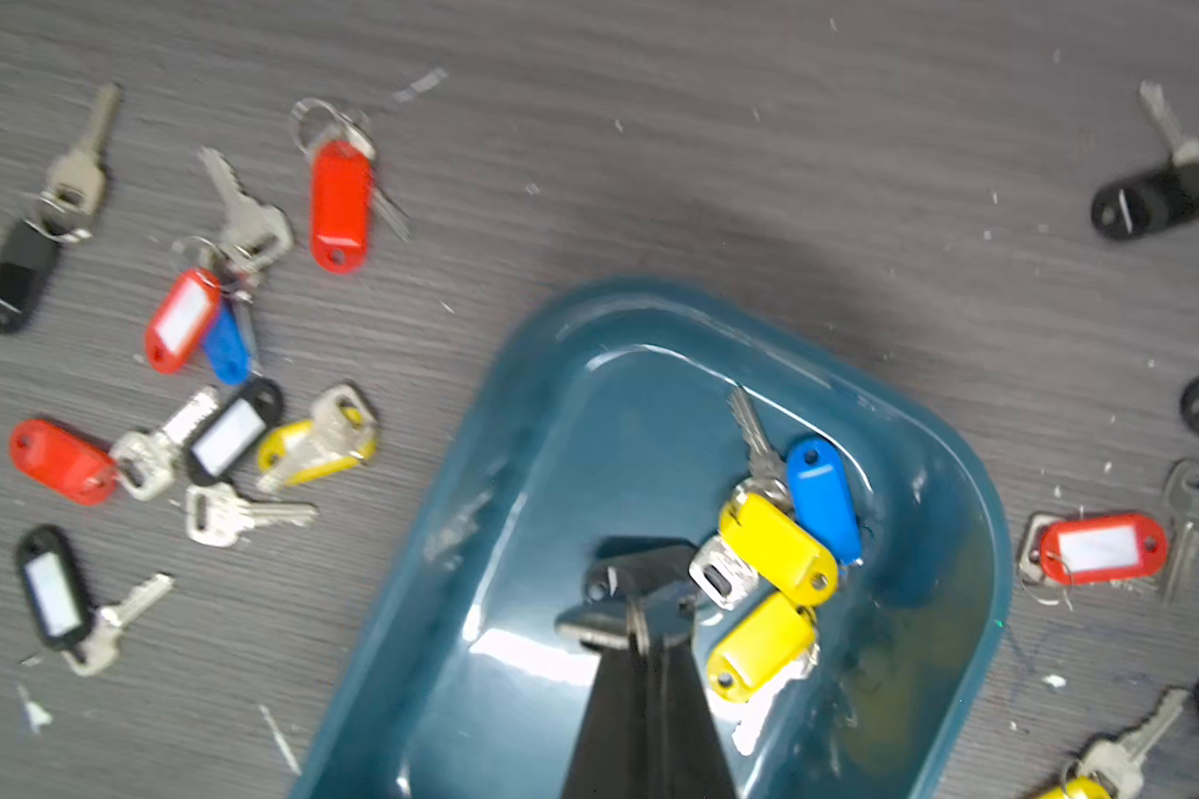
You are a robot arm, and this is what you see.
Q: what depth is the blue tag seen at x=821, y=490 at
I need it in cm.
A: Somewhere near 22.4 centimetres.
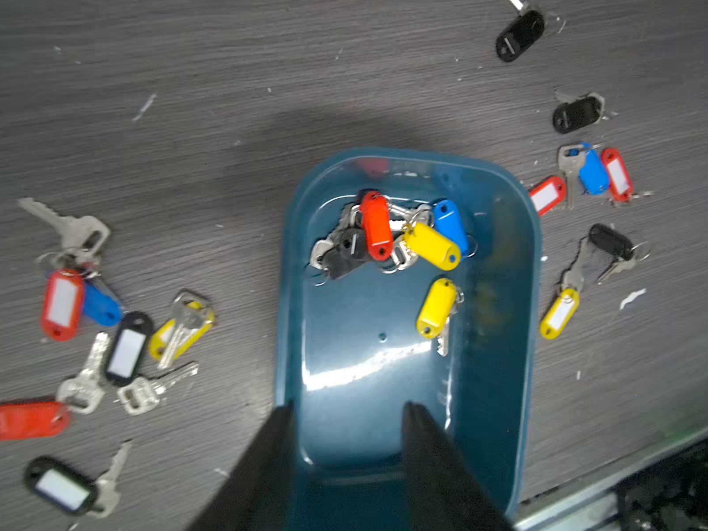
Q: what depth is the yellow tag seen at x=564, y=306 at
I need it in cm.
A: Somewhere near 27.3 centimetres.
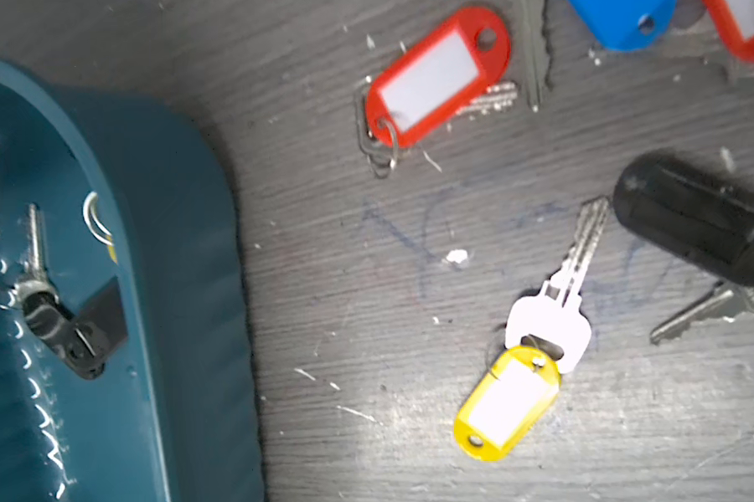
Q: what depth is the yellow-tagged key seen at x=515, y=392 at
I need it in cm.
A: Somewhere near 18.9 centimetres.
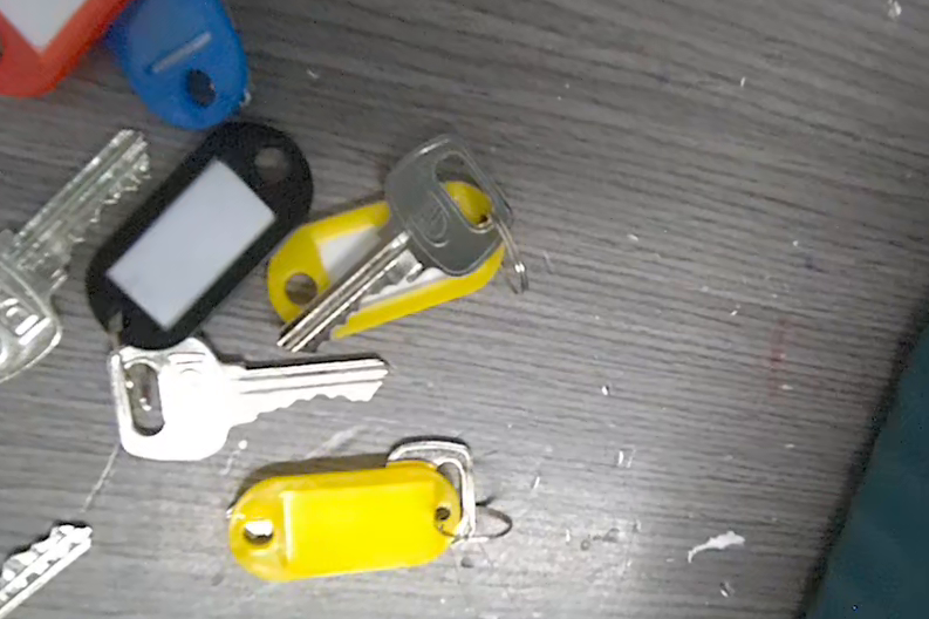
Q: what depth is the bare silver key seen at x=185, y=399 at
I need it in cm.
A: Somewhere near 15.8 centimetres.
